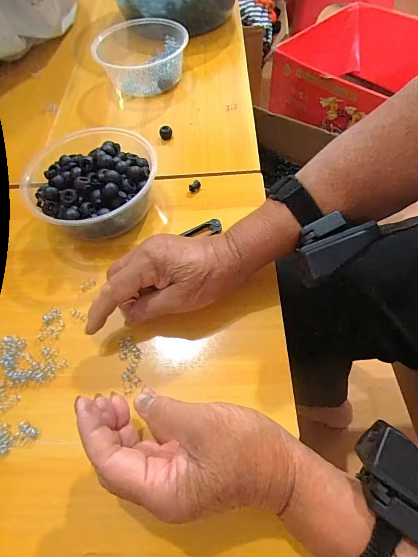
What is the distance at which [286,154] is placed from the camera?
93.7cm

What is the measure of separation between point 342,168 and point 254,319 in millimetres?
149

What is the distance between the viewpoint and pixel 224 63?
0.543 meters

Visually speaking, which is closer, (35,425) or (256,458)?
(256,458)

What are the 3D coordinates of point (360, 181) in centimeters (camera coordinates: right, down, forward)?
(11.9, -7.6, 25.3)

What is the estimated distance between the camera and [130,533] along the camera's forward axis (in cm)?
23.3

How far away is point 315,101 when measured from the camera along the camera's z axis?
32.15 inches

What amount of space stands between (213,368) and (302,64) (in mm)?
813

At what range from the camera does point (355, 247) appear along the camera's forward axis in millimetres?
253

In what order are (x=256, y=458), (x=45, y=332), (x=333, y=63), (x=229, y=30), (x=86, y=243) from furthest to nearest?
(x=333, y=63)
(x=229, y=30)
(x=86, y=243)
(x=45, y=332)
(x=256, y=458)

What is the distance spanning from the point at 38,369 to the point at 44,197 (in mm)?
173

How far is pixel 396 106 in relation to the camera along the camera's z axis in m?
0.244

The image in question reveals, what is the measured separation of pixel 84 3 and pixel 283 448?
0.903m

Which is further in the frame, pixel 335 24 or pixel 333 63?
pixel 333 63

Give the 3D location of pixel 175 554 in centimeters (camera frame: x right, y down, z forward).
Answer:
(-2.4, 19.2, 22.5)

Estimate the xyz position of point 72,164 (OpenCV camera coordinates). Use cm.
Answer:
(-15.2, -12.7, 36.1)

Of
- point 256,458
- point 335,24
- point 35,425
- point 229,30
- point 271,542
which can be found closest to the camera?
point 256,458

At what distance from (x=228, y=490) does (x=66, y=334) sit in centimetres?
20.7

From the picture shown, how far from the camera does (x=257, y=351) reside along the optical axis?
0.292m

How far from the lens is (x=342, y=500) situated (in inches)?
7.39

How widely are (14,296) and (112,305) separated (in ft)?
0.439

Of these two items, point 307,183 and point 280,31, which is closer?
point 307,183

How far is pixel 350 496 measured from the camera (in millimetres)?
191
